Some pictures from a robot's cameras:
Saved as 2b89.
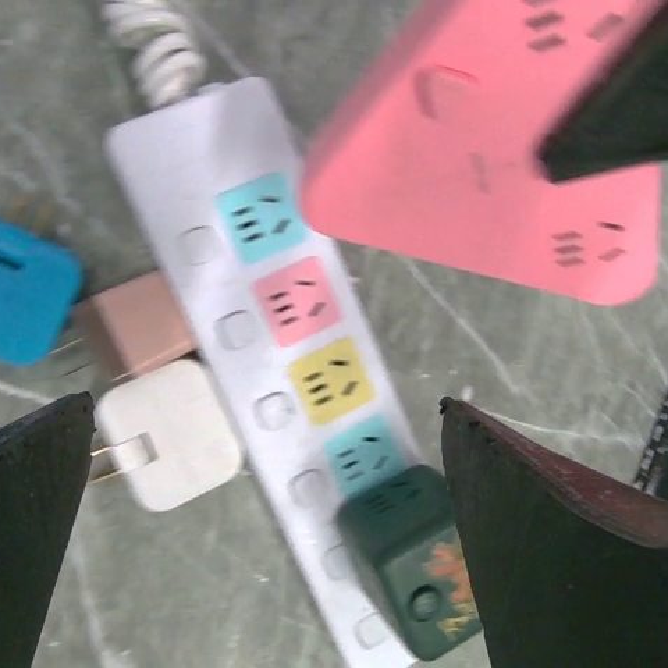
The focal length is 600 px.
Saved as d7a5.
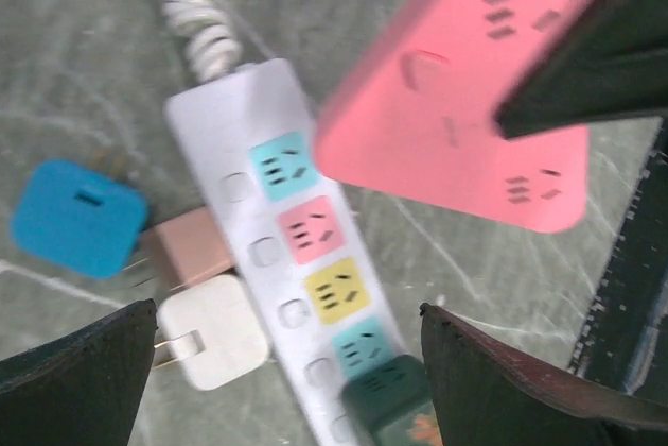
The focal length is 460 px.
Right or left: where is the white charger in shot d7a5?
left
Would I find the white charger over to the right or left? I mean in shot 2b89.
left
